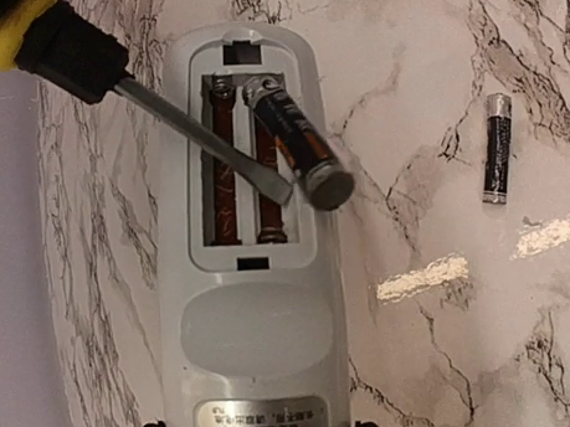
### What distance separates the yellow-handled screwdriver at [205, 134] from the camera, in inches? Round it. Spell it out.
Three inches

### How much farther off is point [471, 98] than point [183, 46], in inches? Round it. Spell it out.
Two inches

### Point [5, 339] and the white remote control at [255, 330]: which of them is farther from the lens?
Point [5, 339]

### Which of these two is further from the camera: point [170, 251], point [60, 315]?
Point [60, 315]

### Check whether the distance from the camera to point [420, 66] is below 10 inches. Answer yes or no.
Yes

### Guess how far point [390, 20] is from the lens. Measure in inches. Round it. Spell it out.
Seven inches

